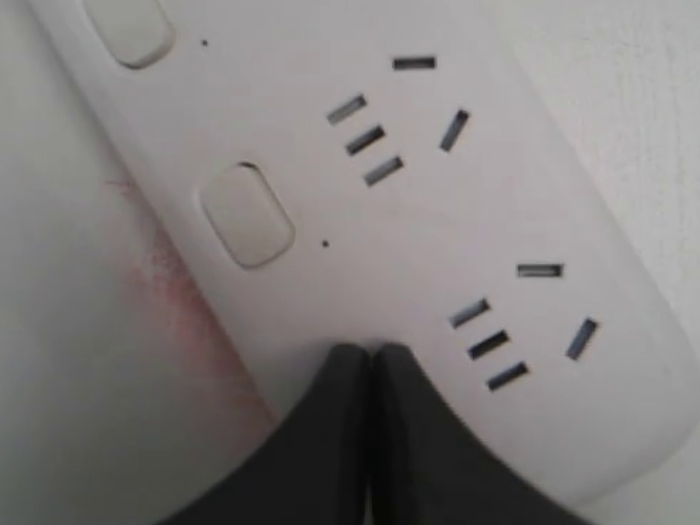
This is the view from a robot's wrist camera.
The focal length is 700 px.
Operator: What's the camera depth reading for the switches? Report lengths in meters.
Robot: 0.123 m
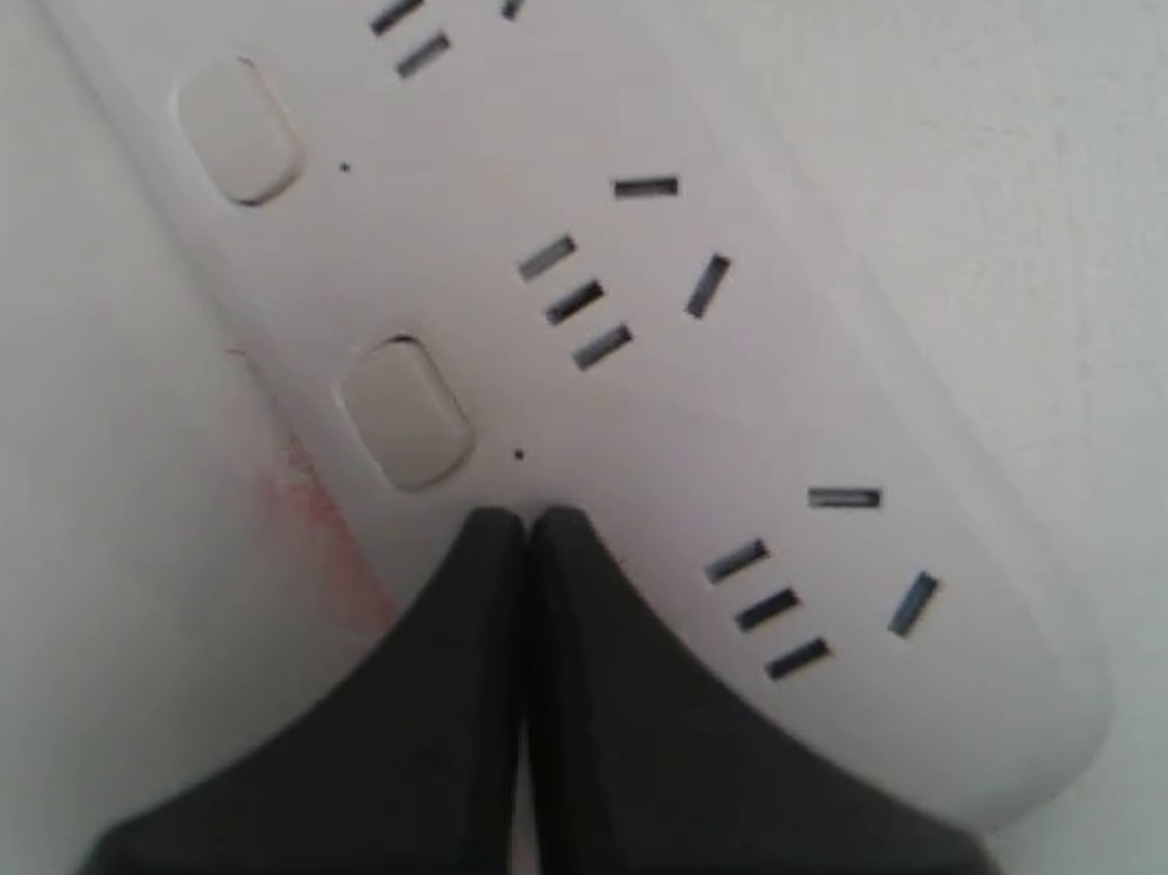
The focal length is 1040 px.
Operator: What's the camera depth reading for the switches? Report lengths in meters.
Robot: 0.133 m
